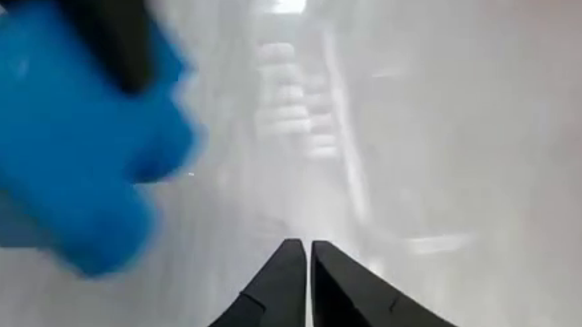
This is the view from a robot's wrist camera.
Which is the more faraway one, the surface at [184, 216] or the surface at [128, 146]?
The surface at [184, 216].
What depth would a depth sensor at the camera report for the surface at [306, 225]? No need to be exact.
~179 mm.
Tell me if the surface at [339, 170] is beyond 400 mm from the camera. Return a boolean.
False
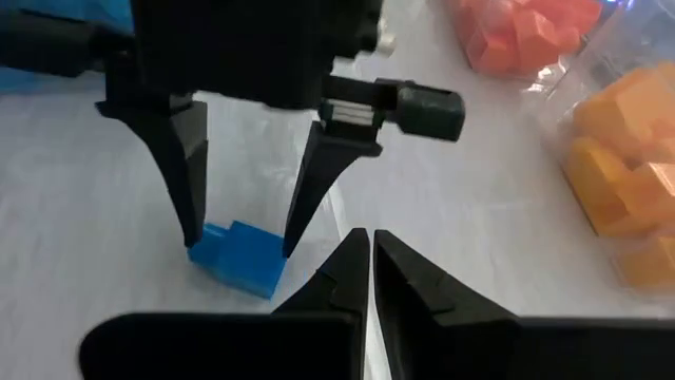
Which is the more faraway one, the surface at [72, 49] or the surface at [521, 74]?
The surface at [521, 74].
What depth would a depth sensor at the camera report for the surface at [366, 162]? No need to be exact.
~302 mm.
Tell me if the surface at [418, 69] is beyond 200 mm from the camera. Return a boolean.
True
